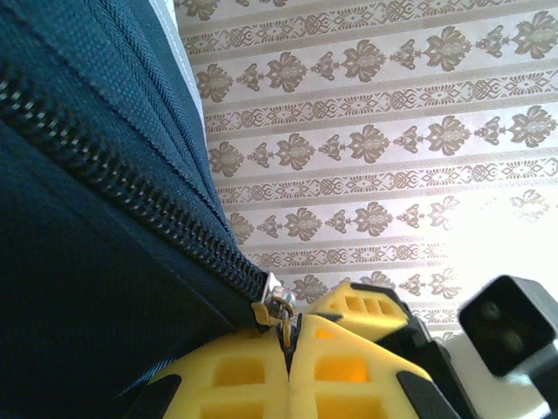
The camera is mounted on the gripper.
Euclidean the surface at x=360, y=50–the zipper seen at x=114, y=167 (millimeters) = 605
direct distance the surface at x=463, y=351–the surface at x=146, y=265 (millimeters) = 202
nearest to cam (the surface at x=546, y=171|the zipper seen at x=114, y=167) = zipper seen at x=114, y=167
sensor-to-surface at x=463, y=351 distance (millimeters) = 198
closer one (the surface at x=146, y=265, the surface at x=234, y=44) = surface at x=146, y=265
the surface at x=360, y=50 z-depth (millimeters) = 575
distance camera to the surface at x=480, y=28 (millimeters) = 541
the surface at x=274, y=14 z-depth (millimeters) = 581
